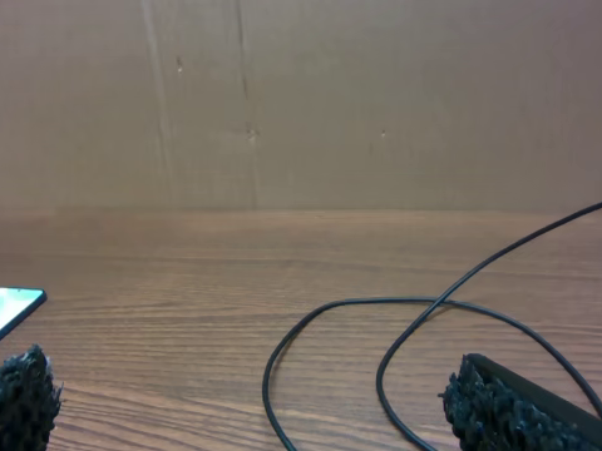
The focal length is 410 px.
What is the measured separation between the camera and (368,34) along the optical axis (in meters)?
0.535

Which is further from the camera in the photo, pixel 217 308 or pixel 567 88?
pixel 567 88

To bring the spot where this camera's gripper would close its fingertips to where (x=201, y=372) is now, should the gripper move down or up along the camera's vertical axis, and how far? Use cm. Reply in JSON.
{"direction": "down", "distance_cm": 9.2}

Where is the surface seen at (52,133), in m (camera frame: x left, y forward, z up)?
(0.423, 0.650, 0.157)

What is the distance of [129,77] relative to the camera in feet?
1.957

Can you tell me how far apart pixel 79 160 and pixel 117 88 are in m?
0.151

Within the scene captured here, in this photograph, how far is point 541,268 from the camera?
467 millimetres

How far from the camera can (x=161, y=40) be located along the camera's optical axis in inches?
22.43

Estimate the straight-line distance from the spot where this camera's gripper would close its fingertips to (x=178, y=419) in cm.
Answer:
25.0

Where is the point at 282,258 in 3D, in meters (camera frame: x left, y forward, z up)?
(0.024, 0.512, -0.042)

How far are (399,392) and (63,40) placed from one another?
0.659 metres

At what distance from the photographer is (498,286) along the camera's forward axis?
0.441m

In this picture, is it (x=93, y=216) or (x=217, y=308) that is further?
(x=93, y=216)

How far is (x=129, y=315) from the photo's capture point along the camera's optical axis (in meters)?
0.418

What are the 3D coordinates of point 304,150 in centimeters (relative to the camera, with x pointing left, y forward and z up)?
(-0.3, 60.8, 11.1)

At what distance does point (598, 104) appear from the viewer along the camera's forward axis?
1.755 ft

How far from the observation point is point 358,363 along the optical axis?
34.8 cm

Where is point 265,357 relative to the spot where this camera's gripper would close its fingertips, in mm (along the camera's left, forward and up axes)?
(22, 262, -82)

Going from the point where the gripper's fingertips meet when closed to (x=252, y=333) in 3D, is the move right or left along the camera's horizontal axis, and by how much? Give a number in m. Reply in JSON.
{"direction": "left", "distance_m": 0.037}

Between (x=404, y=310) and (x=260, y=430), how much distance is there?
0.188m

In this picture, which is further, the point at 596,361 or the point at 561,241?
the point at 561,241

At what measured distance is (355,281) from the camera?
459 mm

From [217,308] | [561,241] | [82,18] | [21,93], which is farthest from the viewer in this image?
[21,93]

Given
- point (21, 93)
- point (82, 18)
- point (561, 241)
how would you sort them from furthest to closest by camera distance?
1. point (21, 93)
2. point (82, 18)
3. point (561, 241)

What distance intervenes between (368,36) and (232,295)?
372 millimetres

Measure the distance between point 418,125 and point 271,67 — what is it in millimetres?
218

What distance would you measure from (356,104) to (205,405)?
431mm
